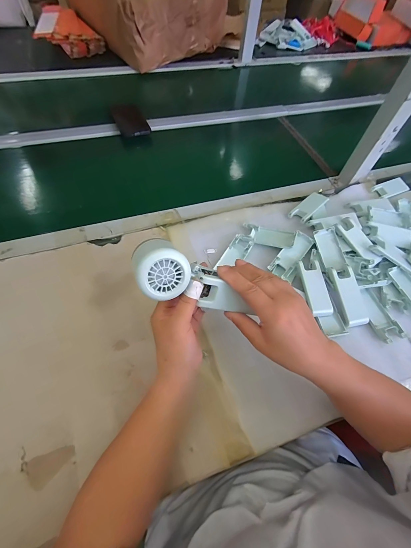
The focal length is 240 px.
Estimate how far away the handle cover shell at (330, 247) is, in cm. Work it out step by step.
Edge pixels: (322, 229), (338, 271)
Actual span ~ 8.3 cm
Span in pixels = sqrt((338 - 322)**2 + (271 - 229)**2) = 45 px
Depth = focal length * actual span / span in pixels = 240 * 8.3 / 45 = 44.3 cm
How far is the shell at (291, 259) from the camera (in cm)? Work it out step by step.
Edge pixels: (303, 233), (278, 276)
Actual span ~ 9.2 cm
Span in pixels = sqrt((303 - 278)**2 + (276 - 233)**2) = 50 px
Depth = focal length * actual span / span in pixels = 240 * 9.2 / 50 = 44.2 cm
